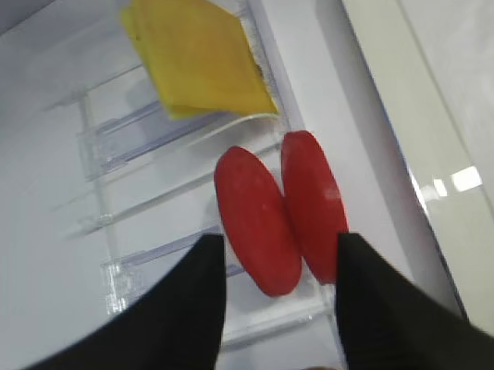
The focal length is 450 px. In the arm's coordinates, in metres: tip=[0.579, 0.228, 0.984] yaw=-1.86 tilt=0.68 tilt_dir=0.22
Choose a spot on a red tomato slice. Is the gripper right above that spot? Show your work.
Red tomato slice: at (251, 201)
Where the gripper would land: (378, 258)
Gap right in the picture ~ -0.057 m
Gap up in the picture ~ 0.030 m
Picture right, in the arm's axes = (cos(yaw), sin(yaw)) = (cos(-1.86), sin(-1.86)) = (-0.285, -0.958)
Picture up, in the arm's axes = (-sin(yaw), cos(yaw)) = (0.958, -0.285)
Move = gap right * picture right + gap up * picture up = -0.057 * (-0.285, -0.958) + 0.030 * (0.958, -0.285) = (0.045, 0.046) m
Goal = tip + move = (0.579, 0.228) + (0.045, 0.046) = (0.624, 0.274) m
Distance to move = sqrt(0.045**2 + 0.046**2) = 0.064 m
Lined up (within 0.02 m)? 0.064 >= 0.02, so no
